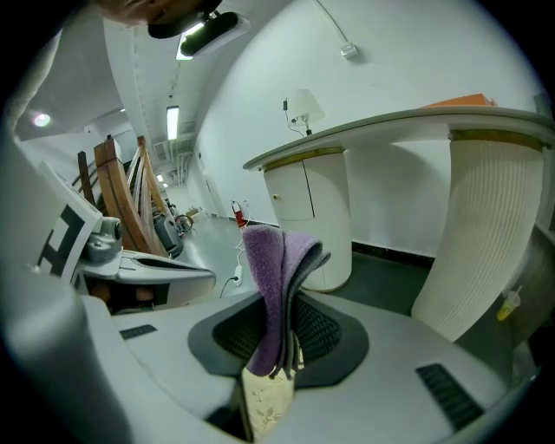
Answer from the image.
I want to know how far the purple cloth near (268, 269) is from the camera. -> Somewhere near 9.3 cm.
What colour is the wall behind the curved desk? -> The wall is white.
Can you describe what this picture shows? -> A fisheye view from a gripper shows a folded purple and grey cloth in front of a curved desk with a small lamp on it, in a white-walled room with long curved brown pieces standing to the left.
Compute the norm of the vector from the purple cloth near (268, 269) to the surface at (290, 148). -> The distance is about 37.1 cm.
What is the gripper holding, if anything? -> It appears to be holding a folded purple and grey cloth.
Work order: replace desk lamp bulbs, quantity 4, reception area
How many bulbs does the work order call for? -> 4 bulbs
